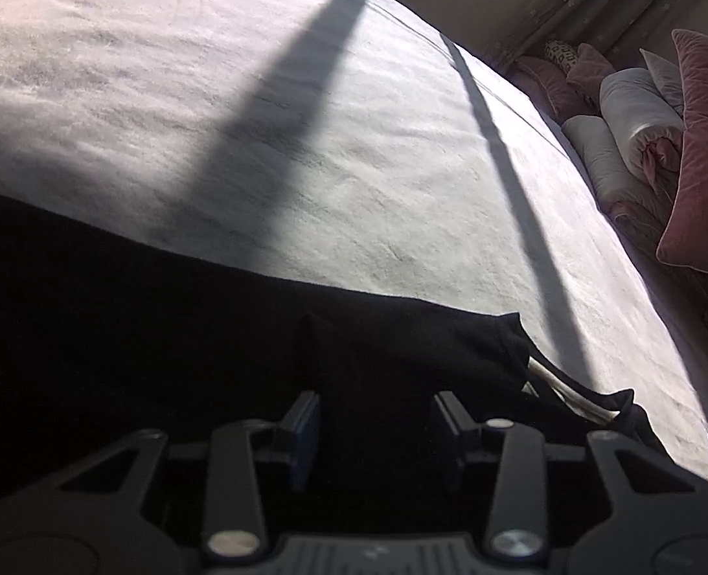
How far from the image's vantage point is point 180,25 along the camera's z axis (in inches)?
13.08

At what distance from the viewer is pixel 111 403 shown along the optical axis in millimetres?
130

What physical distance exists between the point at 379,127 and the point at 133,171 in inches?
10.65

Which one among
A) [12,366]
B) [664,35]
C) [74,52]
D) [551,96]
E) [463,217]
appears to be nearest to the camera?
[12,366]

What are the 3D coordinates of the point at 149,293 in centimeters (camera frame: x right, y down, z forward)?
(-7.5, 0.2, 16.8)

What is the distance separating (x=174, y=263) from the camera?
185 millimetres

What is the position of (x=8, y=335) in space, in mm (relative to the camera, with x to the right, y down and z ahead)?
(-108, 15, 123)

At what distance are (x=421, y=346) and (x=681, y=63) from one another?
42.82 inches

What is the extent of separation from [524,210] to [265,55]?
330 mm

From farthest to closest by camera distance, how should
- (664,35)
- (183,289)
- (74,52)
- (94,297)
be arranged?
(664,35) → (74,52) → (183,289) → (94,297)

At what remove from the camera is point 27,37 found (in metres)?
0.215

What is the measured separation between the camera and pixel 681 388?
1.647ft

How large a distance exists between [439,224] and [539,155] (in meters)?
0.556

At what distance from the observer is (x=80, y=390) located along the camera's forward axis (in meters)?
0.127

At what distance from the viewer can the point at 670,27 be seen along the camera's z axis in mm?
1765

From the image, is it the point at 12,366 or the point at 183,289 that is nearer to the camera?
the point at 12,366

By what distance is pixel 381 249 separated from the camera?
29.0 centimetres

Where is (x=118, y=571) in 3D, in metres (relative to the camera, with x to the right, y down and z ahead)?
(-0.032, 0.038, 0.052)

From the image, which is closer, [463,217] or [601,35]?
[463,217]

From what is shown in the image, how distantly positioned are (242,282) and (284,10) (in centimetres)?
46.0

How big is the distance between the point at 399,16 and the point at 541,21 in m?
1.263

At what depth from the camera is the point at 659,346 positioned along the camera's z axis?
542 mm
